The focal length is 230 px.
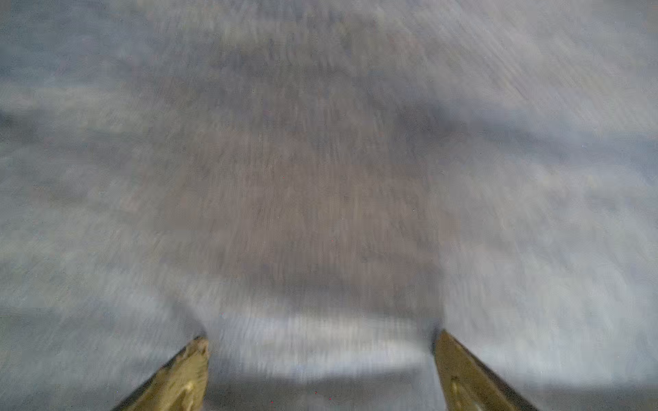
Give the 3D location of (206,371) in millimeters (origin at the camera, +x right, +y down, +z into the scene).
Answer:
(-46, 58, 90)

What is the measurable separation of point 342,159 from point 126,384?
0.411ft

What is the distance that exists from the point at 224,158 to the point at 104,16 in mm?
64

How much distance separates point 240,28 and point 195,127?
0.039m

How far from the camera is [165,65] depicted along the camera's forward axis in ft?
0.292

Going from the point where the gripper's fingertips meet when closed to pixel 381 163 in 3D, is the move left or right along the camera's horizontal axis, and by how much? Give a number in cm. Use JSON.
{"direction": "right", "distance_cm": 2.5}

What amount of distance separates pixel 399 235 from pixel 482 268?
0.041 meters

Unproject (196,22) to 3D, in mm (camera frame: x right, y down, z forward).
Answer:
(-48, -67, 86)

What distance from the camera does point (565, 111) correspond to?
8.7 centimetres

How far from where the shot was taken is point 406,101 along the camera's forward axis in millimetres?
90

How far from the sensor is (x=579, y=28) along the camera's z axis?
0.270ft

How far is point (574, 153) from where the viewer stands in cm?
8.9

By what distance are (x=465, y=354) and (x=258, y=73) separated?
121mm

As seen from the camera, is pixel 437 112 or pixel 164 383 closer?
pixel 164 383

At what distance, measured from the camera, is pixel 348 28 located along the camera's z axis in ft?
0.283

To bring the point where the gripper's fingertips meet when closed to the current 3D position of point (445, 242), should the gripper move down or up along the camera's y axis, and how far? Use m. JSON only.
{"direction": "up", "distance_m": 0.039}

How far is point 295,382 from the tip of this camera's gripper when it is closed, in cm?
2.0

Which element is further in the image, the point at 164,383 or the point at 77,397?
the point at 77,397

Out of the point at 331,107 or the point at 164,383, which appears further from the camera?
the point at 331,107

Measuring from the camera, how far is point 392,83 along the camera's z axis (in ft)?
0.292

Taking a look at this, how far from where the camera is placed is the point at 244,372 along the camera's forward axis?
0.097 metres

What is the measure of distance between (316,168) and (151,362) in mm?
103

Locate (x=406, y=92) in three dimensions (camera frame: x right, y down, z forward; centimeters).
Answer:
(3.2, -4.4, 8.9)

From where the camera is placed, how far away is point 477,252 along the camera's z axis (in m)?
0.102

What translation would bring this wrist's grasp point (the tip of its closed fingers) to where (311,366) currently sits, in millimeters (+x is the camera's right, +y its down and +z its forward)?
(-4, 11, 4)
